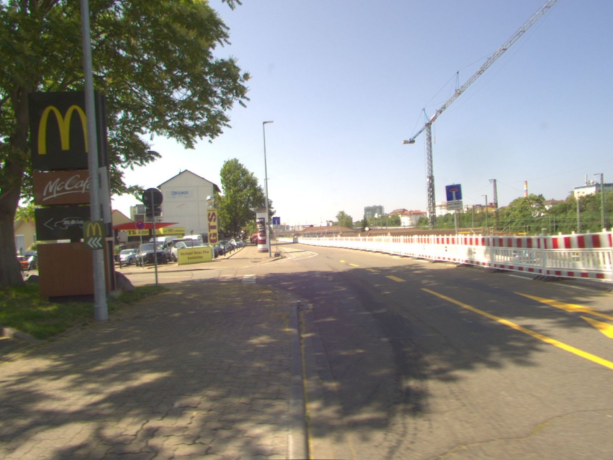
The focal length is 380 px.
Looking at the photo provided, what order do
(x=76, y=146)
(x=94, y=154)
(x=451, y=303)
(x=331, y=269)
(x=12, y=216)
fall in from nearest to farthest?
(x=94, y=154)
(x=451, y=303)
(x=76, y=146)
(x=12, y=216)
(x=331, y=269)

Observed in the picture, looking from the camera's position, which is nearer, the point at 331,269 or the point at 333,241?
the point at 331,269

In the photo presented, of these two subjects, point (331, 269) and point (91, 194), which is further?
point (331, 269)

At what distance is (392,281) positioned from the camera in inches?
434

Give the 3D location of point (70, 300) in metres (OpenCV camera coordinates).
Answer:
(-5.08, 1.46, 8.06)

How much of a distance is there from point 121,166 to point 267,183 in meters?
17.9

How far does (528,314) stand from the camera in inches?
242

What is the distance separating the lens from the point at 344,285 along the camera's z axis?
1113cm

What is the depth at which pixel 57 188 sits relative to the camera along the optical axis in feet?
26.3

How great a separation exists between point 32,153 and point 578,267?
1525 cm

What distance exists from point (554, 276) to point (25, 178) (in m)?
12.7

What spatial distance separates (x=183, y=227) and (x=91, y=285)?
69.6 m

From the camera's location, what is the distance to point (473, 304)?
7237mm

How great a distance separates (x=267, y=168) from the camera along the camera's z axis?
29.4 m

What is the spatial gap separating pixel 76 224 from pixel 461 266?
11744 millimetres

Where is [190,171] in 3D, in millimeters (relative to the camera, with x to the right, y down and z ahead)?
(-23010, -11113, 74871)

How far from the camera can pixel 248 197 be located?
74002 mm

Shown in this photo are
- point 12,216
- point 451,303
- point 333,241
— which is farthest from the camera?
point 333,241

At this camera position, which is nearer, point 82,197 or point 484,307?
point 484,307

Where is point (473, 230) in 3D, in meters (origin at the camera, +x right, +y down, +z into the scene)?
(27.86, 0.11, 62.89)

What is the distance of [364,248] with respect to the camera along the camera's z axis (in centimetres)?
2970

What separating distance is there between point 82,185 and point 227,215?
2605 inches

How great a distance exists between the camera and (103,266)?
6.85 metres
